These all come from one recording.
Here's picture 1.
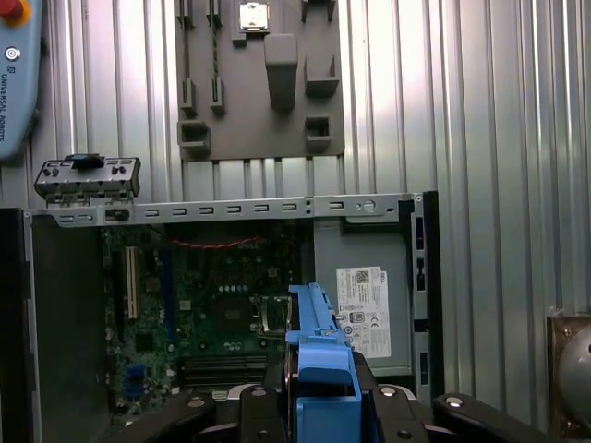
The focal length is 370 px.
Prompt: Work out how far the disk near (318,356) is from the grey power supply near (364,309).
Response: 7.7 inches

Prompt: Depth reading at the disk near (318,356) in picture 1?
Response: 4.8 inches

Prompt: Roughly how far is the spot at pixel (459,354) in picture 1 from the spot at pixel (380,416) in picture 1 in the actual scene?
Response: 17.1 inches

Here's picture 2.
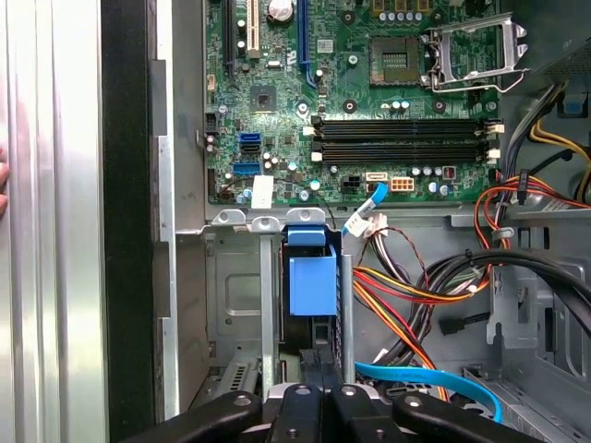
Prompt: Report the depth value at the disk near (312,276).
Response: 6.4 inches

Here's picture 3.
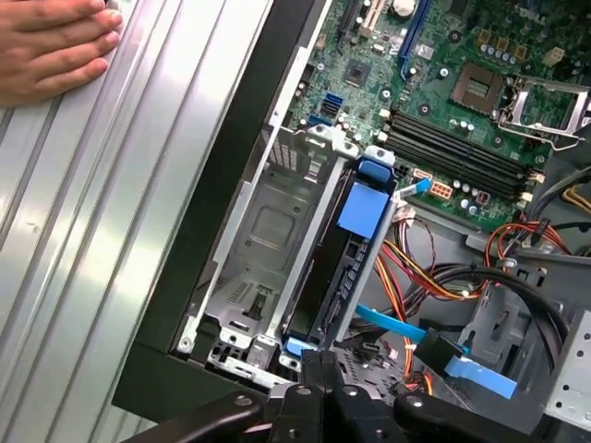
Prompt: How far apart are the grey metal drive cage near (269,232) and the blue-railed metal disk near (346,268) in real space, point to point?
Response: 6.4 inches

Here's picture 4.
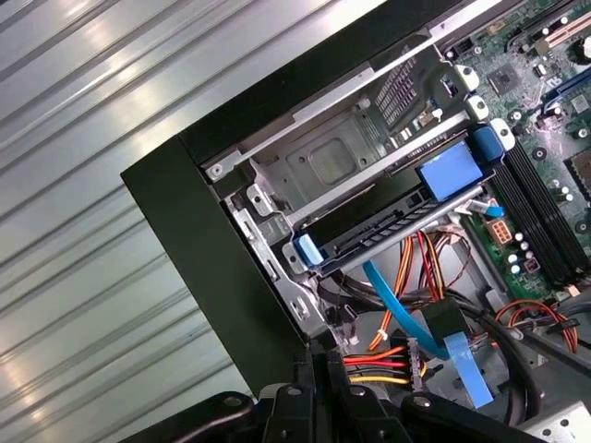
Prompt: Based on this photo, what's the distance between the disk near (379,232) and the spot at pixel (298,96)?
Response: 3.3 inches

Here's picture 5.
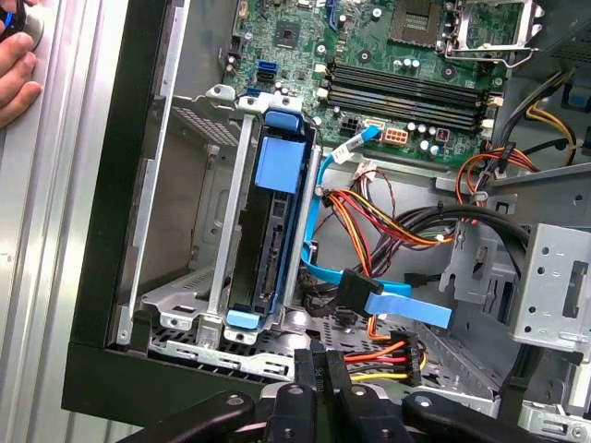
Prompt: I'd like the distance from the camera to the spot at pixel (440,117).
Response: 12.6 inches

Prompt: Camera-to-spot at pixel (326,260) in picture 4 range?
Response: 7.7 inches

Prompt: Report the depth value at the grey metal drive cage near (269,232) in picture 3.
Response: 14.1 inches

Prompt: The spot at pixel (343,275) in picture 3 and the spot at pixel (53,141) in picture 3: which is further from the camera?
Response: the spot at pixel (53,141) in picture 3

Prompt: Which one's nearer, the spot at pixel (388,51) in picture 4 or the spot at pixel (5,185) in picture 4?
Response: the spot at pixel (388,51) in picture 4

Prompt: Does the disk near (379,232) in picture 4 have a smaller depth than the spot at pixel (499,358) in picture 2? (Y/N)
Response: Y

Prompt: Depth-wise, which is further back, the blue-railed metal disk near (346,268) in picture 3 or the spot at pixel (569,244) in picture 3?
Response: the spot at pixel (569,244) in picture 3

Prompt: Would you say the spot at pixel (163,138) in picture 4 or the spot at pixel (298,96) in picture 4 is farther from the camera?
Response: the spot at pixel (163,138) in picture 4

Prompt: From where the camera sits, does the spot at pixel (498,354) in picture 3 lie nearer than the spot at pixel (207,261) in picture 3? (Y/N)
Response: N

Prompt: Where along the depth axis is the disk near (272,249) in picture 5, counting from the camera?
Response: 7.8 inches

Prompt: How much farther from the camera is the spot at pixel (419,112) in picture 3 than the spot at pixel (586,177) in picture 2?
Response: 3.1 inches

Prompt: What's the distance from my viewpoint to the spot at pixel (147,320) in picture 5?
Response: 7.2 inches

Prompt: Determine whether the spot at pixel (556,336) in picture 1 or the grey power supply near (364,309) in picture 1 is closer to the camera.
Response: the grey power supply near (364,309) in picture 1

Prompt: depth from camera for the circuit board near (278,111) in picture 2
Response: 12.0 inches

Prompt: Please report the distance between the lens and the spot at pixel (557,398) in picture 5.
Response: 7.5 inches

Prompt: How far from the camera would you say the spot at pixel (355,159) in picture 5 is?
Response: 13.4 inches

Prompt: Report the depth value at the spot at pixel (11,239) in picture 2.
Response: 12.7 inches

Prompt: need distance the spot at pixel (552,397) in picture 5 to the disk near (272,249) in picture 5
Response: 6.7 inches

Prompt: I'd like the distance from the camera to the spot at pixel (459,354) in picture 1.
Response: 18.5 inches

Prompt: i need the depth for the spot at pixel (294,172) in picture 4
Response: 13.6 inches

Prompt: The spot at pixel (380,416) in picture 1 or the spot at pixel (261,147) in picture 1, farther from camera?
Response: the spot at pixel (261,147) in picture 1

